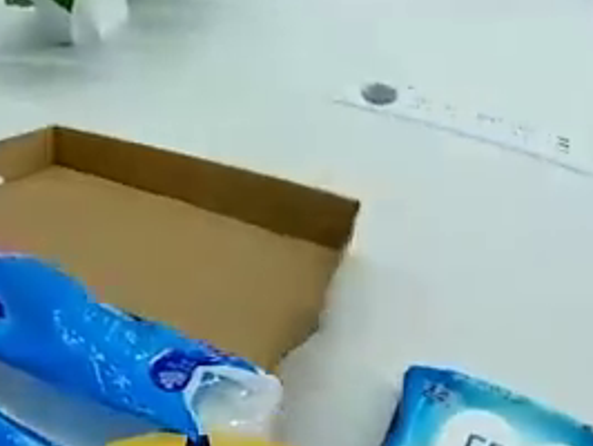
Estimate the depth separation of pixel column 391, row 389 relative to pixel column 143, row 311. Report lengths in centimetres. 5.3
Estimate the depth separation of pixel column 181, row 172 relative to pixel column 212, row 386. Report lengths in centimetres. 24.0
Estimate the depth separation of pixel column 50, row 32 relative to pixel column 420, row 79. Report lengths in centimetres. 12.4
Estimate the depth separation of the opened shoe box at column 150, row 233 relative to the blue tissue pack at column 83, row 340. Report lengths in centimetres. 19.1
